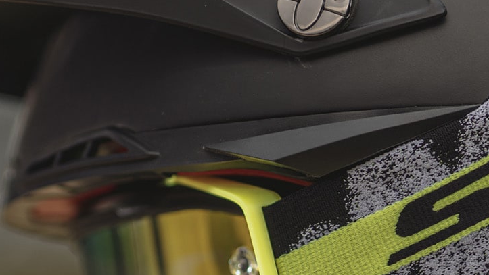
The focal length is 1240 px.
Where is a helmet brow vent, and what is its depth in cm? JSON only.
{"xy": [90, 153], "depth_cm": 44.0}
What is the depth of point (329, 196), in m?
0.41
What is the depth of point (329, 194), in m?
0.41
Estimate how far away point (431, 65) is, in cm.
40.8
